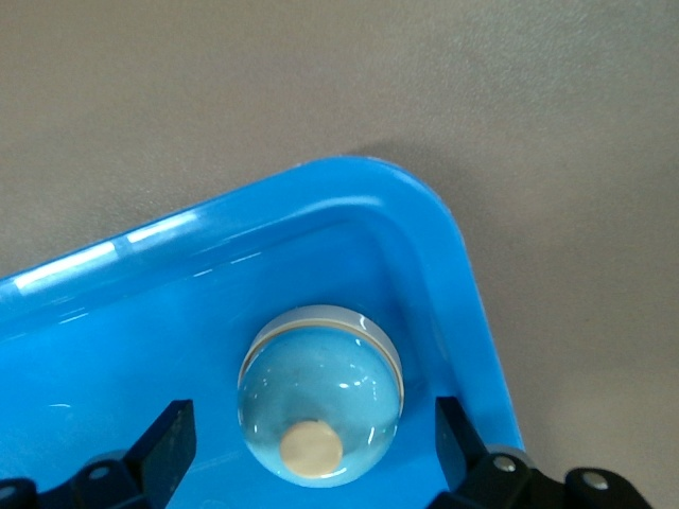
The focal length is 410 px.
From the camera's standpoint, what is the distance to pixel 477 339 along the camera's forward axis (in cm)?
12.9

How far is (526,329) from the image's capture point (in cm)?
16.0

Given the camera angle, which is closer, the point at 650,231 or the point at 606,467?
the point at 650,231

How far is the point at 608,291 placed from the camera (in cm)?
15.5

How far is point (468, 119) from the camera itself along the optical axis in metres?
0.143

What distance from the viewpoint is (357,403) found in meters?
0.133

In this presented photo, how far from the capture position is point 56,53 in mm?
146

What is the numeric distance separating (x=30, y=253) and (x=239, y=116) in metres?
0.104

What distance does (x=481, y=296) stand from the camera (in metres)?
0.158

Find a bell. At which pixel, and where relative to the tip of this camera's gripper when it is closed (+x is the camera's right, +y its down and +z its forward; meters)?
(319, 390), offset (0.004, -0.016, -0.032)

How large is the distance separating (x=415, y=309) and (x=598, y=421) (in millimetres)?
94

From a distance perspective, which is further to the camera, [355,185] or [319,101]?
[319,101]

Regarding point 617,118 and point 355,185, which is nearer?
point 355,185

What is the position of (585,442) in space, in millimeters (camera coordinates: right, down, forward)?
(102, 79, 171)

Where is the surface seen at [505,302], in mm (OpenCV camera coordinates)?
(63, 18, 158)

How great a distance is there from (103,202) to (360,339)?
0.112m

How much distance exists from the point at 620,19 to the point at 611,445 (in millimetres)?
163

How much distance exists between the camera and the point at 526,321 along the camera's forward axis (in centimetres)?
16.0
